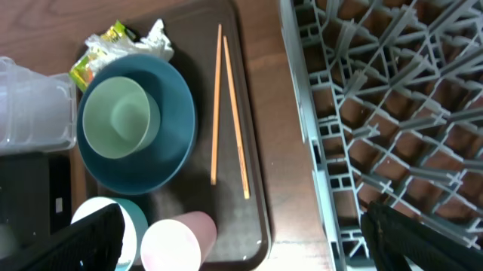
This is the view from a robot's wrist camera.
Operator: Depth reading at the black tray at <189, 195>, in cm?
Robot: 36.7
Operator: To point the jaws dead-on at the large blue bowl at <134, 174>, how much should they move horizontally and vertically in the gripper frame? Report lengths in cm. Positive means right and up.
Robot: (-16.5, -14.3)
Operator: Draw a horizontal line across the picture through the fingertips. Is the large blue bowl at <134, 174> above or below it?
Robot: Above.
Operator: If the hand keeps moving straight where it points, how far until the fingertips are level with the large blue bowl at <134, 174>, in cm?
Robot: 24.7
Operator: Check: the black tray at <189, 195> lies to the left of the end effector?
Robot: Yes.
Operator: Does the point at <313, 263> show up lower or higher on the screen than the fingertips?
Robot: Lower.
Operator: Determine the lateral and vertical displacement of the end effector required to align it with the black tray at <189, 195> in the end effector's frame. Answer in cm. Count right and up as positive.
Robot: (-7.7, -16.5)
